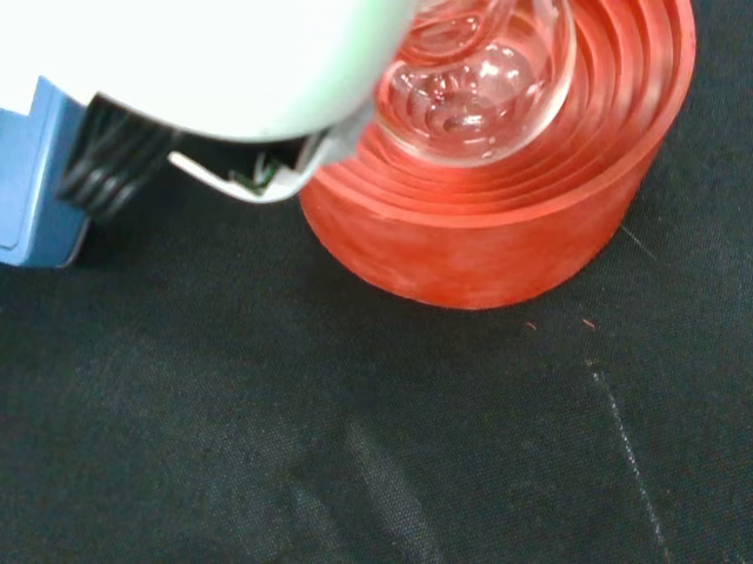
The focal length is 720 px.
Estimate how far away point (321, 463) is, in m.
0.172
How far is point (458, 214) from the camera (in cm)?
14.5
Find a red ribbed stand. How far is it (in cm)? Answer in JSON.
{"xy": [492, 235], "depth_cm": 14.3}
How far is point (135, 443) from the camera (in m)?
0.177
